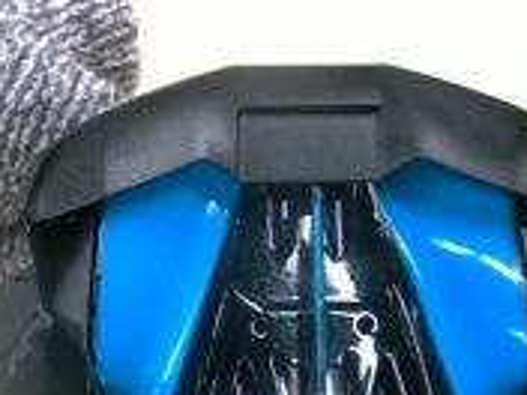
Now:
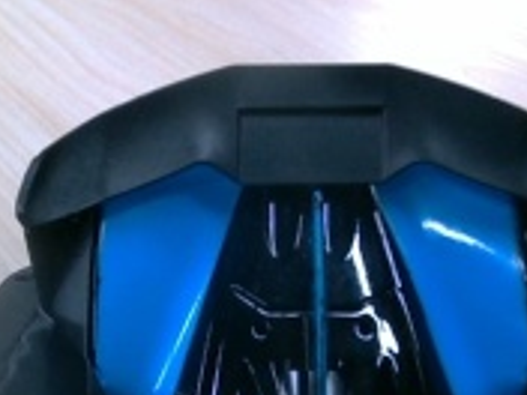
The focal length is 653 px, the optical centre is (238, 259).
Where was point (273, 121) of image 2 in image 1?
moved
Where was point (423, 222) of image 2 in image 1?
moved
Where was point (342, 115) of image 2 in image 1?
moved
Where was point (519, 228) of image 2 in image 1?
moved
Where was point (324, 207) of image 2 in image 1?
moved
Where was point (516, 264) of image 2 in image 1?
moved
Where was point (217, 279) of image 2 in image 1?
moved
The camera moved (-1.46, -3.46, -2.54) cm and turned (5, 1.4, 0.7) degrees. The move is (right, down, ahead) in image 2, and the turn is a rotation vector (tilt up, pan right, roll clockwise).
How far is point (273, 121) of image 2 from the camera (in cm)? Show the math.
Match in image 1: it moved, so can't triangulate
Estimated depth: about 7.6 cm
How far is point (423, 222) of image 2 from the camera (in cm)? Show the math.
Match in image 1: it moved, so can't triangulate
Estimated depth: about 7.7 cm
